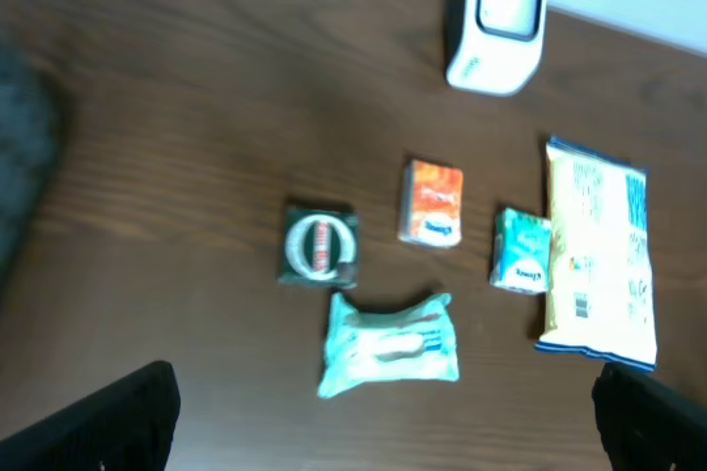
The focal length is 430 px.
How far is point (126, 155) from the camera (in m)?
0.35
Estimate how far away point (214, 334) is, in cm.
34.1
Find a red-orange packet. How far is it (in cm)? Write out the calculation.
Location: (430, 202)
Edge pixels: (429, 244), (434, 165)
Apparent span = √((434 - 429)² + (244 - 165)²) = 79 px
True span ≈ 7.5 cm
Distance from the camera = focal length × true span / apparent span = 430 × 7.5 / 79 = 40.8 cm
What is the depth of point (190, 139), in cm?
36.9
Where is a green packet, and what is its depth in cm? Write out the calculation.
Location: (320, 241)
Edge pixels: (284, 244), (357, 251)
Apparent span = √((357 - 284)² + (251 - 244)²) = 73 px
True span ≈ 6.1 cm
Distance from the camera = focal length × true span / apparent span = 430 × 6.1 / 73 = 35.9 cm
